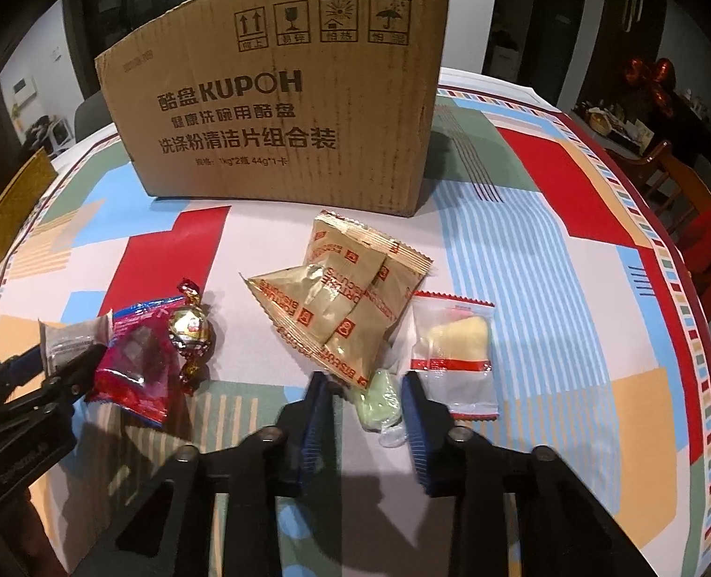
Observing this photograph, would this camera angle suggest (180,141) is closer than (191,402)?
No

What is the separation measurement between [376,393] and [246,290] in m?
0.092

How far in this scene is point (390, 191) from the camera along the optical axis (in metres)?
0.164

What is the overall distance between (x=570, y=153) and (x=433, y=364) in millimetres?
350

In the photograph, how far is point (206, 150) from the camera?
0.157 m

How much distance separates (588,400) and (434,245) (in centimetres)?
13.3

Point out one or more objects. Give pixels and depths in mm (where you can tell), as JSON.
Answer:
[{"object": "red cushion", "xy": [708, 248]}, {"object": "small green candy", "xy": [381, 396], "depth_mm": 113}, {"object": "tall cardboard box", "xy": [285, 106], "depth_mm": 126}]

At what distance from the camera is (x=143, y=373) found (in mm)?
105

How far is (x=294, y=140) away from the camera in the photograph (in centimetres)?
14.5

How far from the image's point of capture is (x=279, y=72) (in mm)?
109

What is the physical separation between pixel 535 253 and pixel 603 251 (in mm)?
83

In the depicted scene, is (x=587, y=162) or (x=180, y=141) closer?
(x=180, y=141)

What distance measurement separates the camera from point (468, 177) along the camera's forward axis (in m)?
0.213

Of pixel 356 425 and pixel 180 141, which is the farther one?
pixel 180 141

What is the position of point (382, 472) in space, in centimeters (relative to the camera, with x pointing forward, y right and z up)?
(10.5, 1.1, -7.8)

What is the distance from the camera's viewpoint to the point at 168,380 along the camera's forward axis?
0.111 m

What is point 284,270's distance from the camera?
0.381 feet

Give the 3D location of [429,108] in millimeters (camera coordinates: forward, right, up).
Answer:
(117, 35, 88)
